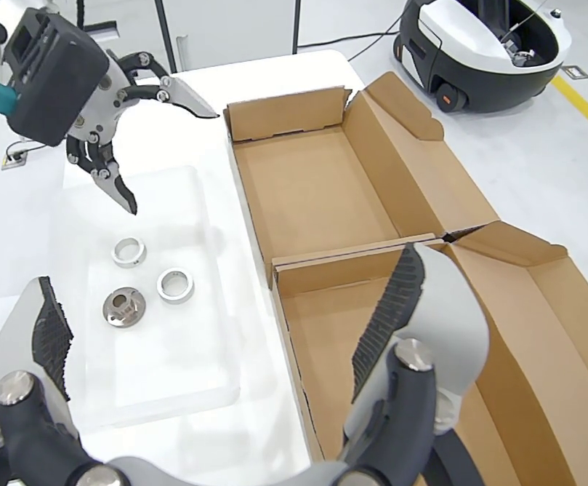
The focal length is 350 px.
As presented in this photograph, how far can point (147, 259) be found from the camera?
478 millimetres

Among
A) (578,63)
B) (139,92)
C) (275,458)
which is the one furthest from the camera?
(578,63)

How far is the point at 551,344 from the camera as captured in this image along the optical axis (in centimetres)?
45.9

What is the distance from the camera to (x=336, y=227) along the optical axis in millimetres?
532

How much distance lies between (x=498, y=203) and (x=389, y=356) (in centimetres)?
164.6

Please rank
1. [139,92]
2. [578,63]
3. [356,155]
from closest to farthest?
[139,92] < [356,155] < [578,63]

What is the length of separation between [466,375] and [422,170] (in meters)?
0.51

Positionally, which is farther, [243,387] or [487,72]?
[487,72]

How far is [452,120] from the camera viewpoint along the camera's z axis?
179.2 centimetres

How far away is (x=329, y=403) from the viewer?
0.39 m

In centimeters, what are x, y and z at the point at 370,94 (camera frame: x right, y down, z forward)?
(12.6, -25.7, 64.0)

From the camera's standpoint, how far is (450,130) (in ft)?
5.74

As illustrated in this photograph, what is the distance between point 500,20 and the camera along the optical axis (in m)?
1.67

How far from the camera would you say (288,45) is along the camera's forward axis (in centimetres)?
104.5

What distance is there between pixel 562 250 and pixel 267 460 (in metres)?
0.52

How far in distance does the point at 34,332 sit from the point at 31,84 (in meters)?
0.16

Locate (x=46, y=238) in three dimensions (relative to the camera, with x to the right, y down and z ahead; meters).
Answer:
(-0.984, -0.021, 1.245)

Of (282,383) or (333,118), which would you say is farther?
(333,118)

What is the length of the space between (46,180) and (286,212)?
1.40 metres

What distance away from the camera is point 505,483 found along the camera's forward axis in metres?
0.37

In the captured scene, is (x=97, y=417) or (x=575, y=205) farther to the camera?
(x=575, y=205)

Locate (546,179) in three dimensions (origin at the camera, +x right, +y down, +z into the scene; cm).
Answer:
(104.3, -26.4, 160.6)

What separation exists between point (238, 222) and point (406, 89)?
40.2 cm
